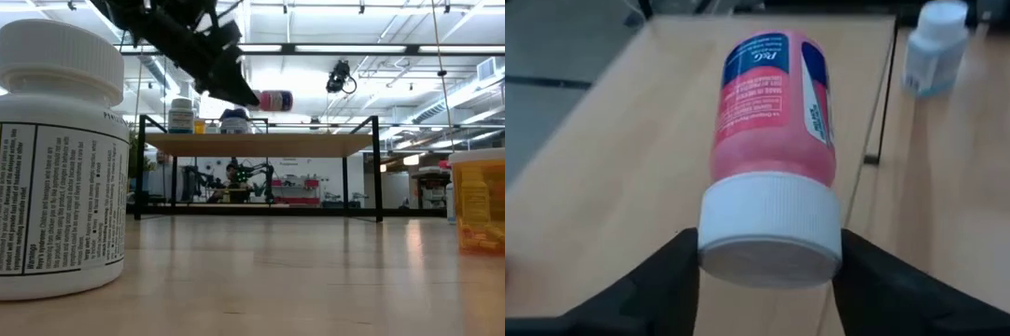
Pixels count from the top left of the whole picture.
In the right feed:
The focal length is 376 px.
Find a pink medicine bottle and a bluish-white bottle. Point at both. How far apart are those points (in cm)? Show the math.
Pink medicine bottle: pixel (770, 101), depth: about 10.1 cm
Bluish-white bottle: pixel (936, 44), depth: about 35.7 cm
Gap in the image plane: about 21.5 cm
Depth gap = 35.7 - 10.1 = 25.6 cm
Straight-line distance = sqrt(gap in the image plane^2 + depth gap^2) = sqrt(21.5^2 + 25.6^2) = 33.4 cm
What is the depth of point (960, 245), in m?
0.295
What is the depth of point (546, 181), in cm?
22.0
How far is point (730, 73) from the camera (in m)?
0.116
